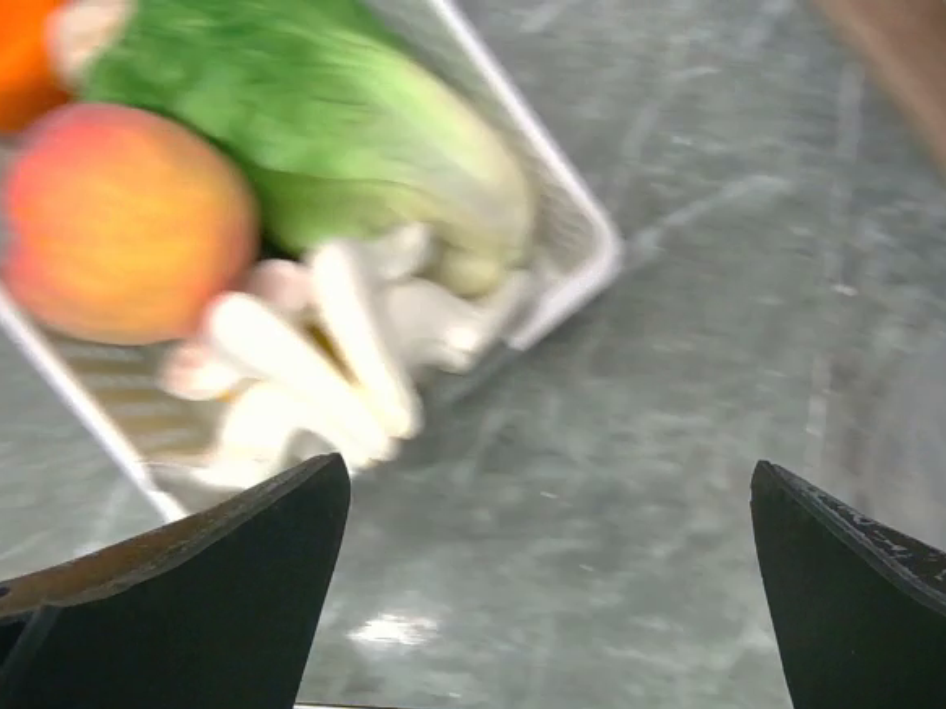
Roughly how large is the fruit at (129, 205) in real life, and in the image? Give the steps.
True size: about 7.7 cm
Endpoints: (129, 107), (129, 344)
Size in pixels = 344 - 107 = 237 px
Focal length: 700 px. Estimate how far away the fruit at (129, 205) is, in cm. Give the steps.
Depth = focal length * true size / size in pixels = 700 * 7.7 / 237 = 22.7 cm
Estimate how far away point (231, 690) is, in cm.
10.0
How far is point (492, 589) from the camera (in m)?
0.367
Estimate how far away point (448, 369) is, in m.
0.275
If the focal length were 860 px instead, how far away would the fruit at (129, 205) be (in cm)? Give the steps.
Depth = focal length * true size / size in pixels = 860 * 7.7 / 237 = 27.9 cm
